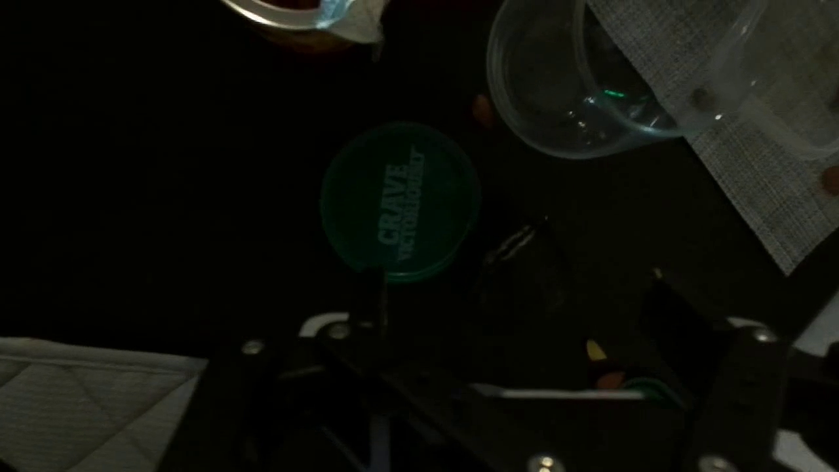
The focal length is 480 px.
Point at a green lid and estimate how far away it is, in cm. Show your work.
Pixel: (400, 192)
Opposite edges: (357, 270), (439, 132)
Size in the image = √((439 − 357)² + (270 − 132)²) = 161 px
Actual size ≈ 8.7 cm
Depth = focal length × actual size ÷ size in the image = 480 × 8.7 ÷ 161 = 25.9 cm
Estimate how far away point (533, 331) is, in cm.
28.9
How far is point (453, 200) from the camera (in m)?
0.27
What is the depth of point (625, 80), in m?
0.26
